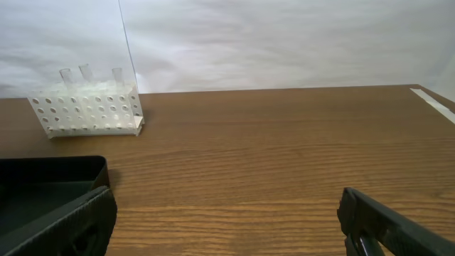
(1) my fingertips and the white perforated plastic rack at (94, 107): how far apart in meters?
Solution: 0.420 metres
